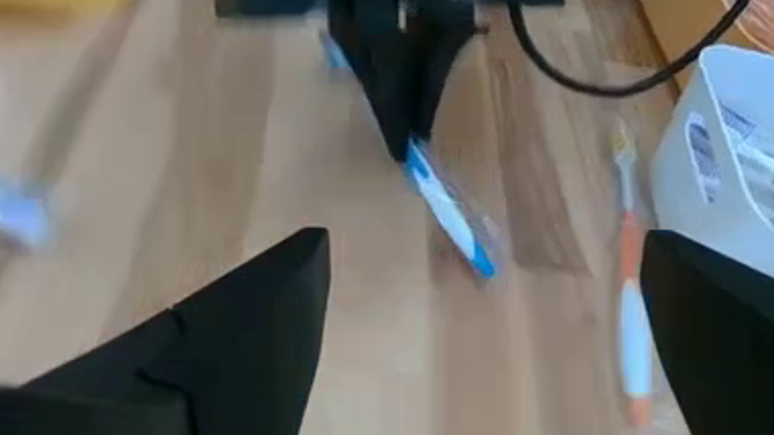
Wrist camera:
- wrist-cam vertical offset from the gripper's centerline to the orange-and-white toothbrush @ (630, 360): down: 0.142 m
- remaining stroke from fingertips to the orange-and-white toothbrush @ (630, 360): 0.151 m
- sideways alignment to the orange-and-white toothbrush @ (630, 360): right: 0.083 m
